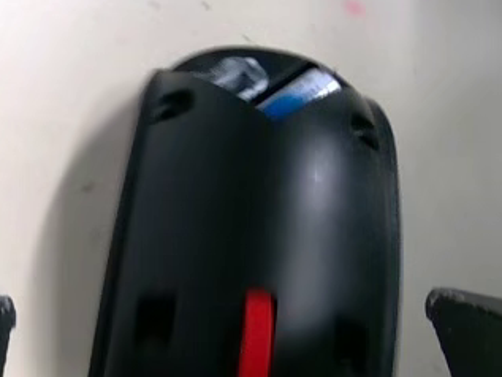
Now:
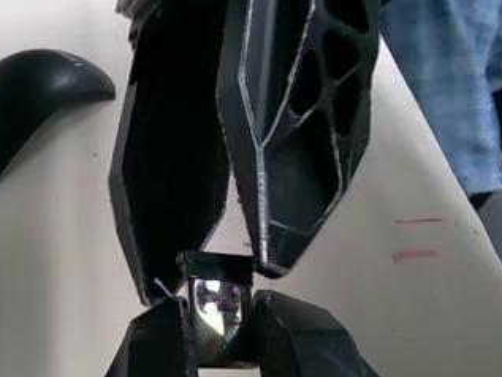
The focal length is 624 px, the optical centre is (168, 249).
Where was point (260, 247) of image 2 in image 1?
moved
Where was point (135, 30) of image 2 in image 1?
out of view
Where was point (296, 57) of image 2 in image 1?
moved
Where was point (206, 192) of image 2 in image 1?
moved
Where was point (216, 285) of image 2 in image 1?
moved
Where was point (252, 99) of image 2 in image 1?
moved
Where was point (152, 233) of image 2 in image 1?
moved
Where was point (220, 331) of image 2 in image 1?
moved
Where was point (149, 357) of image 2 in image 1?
on the gripper
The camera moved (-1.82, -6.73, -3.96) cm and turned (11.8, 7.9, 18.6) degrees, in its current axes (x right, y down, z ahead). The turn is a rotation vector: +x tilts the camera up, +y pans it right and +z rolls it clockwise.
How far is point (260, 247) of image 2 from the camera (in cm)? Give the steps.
Match in image 1: it moved, so can't triangulate
Depth ≈ 9.2 cm
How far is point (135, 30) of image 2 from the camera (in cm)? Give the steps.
Match in image 1: out of view, so can't triangulate
Depth ≈ 15.9 cm
